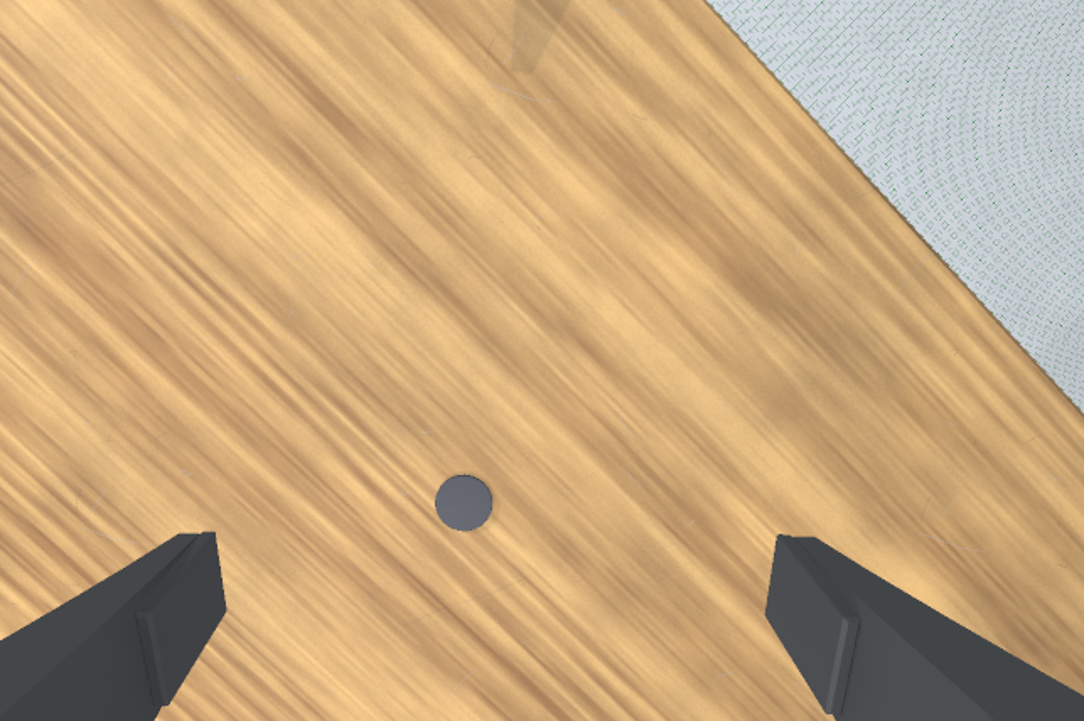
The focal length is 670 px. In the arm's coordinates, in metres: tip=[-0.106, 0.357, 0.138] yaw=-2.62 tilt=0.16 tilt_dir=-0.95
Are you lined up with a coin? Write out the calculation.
Coin: pixel (464, 502)
Where the gripper would land: (499, 419)
Error right in the picture: about -0.013 m
Error up in the picture: about -0.031 m
Picture right, in the arm's axes = (cos(yaw), sin(yaw)) = (cos(-2.62), sin(-2.62)) = (-0.867, -0.498)
Picture up, in the arm's axes = (-sin(yaw), cos(yaw)) = (0.498, -0.867)
Move = error right * picture right + error up * picture up = -0.013 * (-0.867, -0.498) + (-0.031) * (0.498, -0.867) = (-0.004, 0.033) m
Goal = tip + move = (-0.106, 0.357) + (-0.004, 0.033) = (-0.110, 0.390) m
Distance to move = sqrt((-0.004)^2 + 0.033^2) = 0.033 m
Lined up (within 0.02 m)? 0.033 >= 0.02, so no
